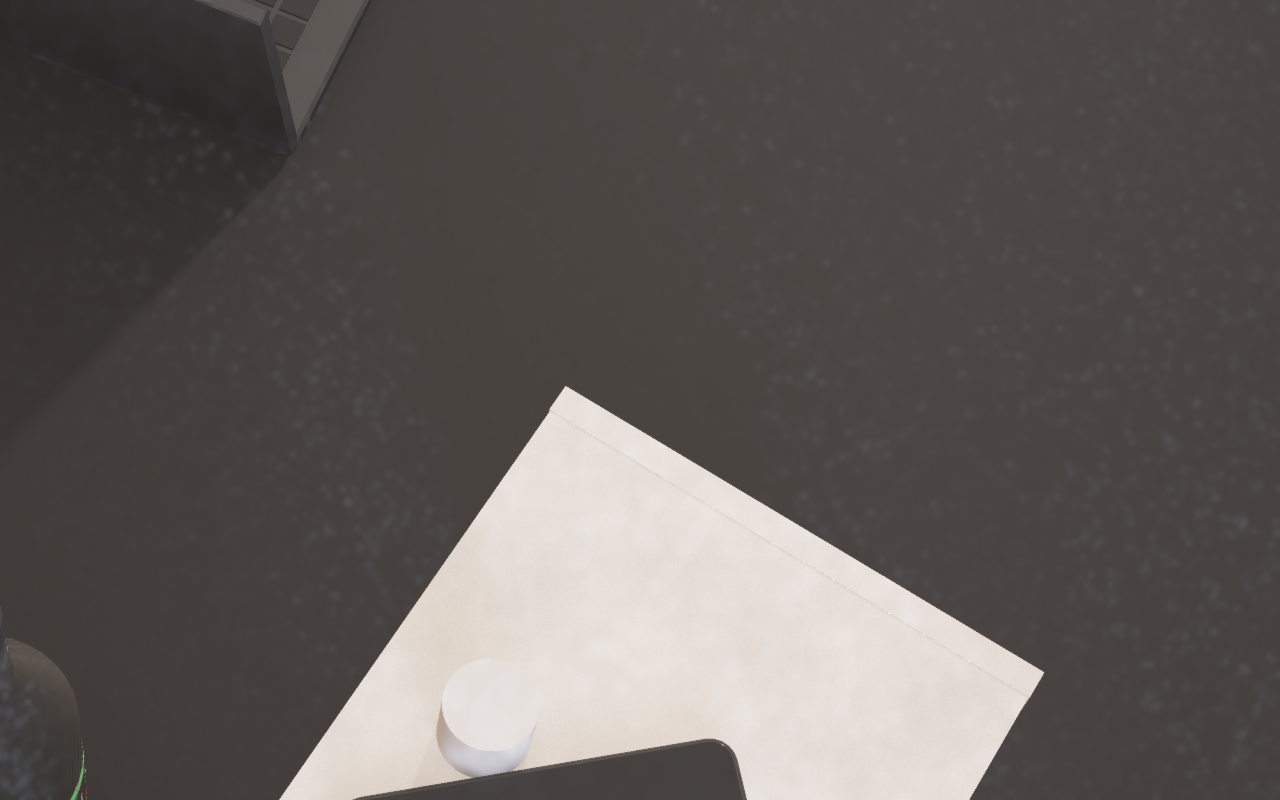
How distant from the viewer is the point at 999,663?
1.183 metres

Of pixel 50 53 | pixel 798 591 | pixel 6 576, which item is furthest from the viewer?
pixel 50 53

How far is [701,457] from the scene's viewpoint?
1499 mm

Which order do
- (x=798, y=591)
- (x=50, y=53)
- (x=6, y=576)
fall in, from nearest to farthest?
(x=798, y=591)
(x=6, y=576)
(x=50, y=53)

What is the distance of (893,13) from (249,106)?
1.165 ft

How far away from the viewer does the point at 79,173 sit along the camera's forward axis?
4.996ft

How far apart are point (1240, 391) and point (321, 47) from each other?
0.491 m

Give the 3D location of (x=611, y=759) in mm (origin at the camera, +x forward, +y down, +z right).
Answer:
(1138, 132, -10)

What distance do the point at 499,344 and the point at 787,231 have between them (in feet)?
0.528

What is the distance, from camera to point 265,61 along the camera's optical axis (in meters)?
1.397

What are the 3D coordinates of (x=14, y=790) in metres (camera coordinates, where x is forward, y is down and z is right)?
(1.183, 0.149, -0.238)

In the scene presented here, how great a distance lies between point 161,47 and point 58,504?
218mm

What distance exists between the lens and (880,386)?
5.012 feet

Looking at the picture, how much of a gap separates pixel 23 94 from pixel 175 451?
208 millimetres

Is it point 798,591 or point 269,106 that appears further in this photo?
point 269,106

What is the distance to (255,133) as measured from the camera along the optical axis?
152.2cm

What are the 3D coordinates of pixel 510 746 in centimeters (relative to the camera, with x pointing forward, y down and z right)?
(111.1, 12.4, -4.6)

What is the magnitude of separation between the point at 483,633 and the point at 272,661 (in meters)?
0.288

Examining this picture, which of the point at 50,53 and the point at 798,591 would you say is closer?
the point at 798,591

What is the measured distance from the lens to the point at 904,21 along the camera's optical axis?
162.2 centimetres

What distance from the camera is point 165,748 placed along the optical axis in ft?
4.601

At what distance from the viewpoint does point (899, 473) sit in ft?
4.949
